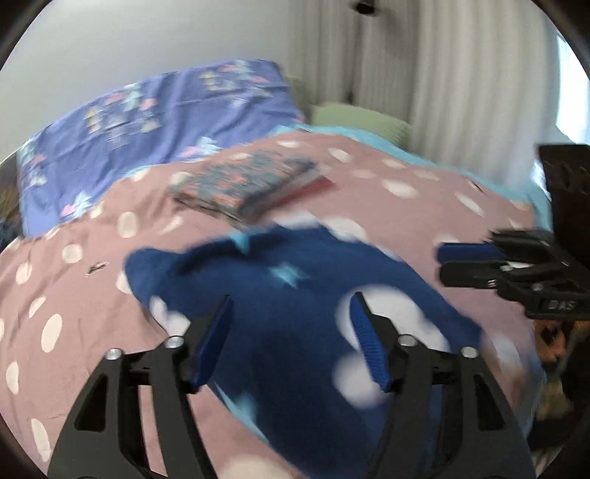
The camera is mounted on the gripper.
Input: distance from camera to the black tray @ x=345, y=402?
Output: Not in the image
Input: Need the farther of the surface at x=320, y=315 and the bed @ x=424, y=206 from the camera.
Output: The bed @ x=424, y=206
